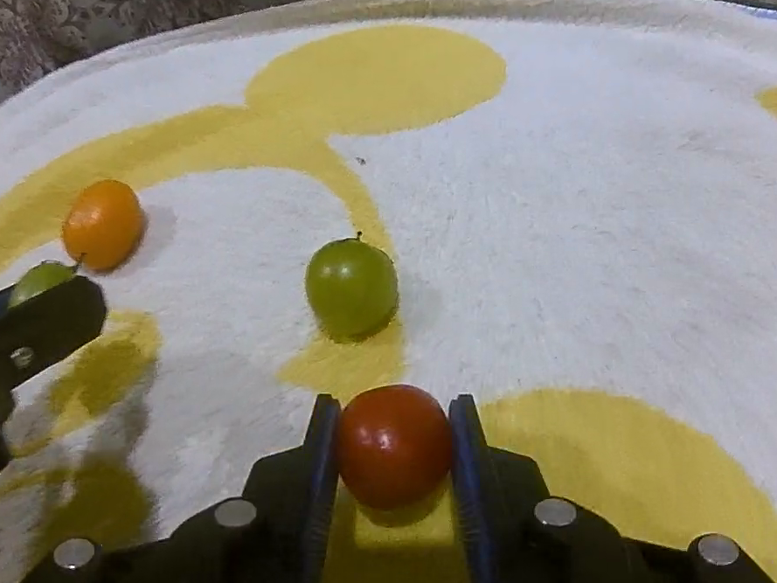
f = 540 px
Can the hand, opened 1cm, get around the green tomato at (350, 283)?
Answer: No
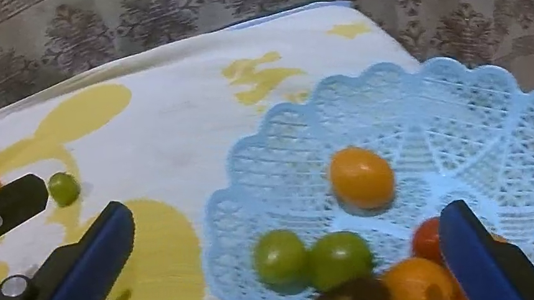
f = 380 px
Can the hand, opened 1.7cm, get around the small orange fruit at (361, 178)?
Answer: No
